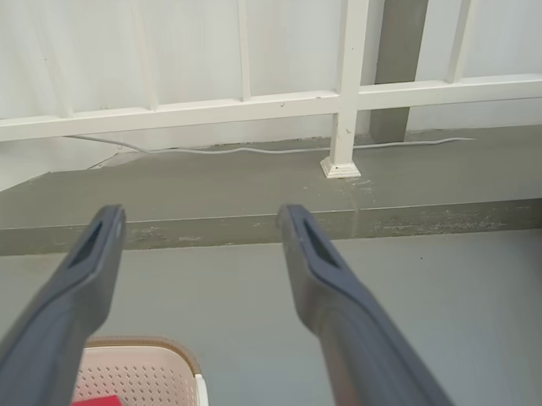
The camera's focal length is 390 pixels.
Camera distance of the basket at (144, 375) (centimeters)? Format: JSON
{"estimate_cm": 50.5}
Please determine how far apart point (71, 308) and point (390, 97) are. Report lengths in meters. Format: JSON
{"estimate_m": 0.853}
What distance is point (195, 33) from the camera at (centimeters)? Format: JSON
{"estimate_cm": 97.7}
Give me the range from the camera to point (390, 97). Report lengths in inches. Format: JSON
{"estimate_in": 33.3}
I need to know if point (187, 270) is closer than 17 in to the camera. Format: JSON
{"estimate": false}
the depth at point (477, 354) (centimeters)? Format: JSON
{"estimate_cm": 64.8}
